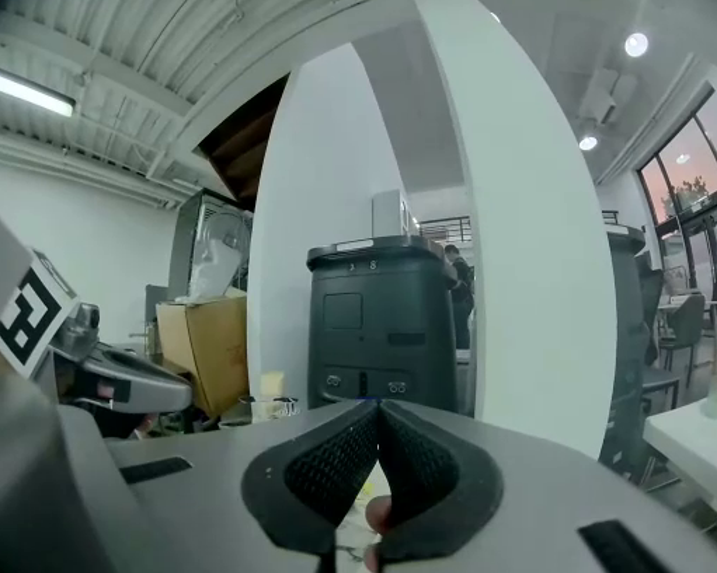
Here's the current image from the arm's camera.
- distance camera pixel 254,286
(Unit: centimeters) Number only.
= 84
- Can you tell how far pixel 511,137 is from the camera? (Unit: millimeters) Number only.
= 264
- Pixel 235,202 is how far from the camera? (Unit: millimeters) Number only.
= 1627
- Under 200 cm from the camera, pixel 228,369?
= yes
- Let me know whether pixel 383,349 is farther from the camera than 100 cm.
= no
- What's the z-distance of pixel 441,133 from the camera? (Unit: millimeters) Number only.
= 3967
